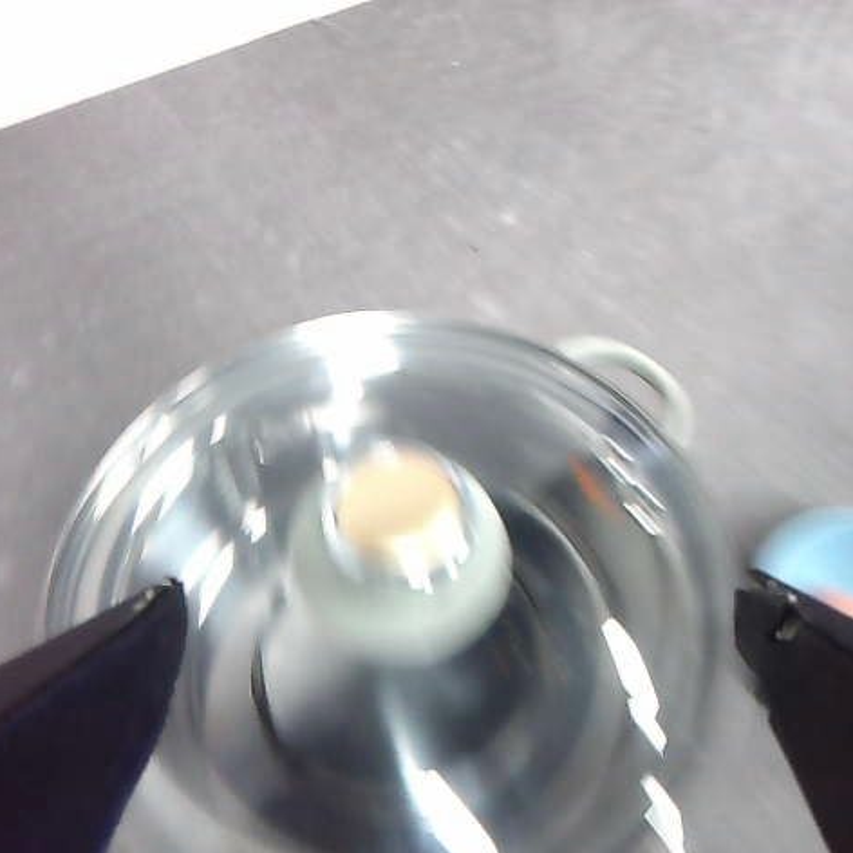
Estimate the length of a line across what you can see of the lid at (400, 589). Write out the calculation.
Actual span ≈ 24.1 cm
Edges: (49, 589), (721, 589)
Span in pixels = 721 − 49 = 672 px
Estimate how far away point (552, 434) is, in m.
0.353
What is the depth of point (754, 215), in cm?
59.0
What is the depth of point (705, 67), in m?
0.680
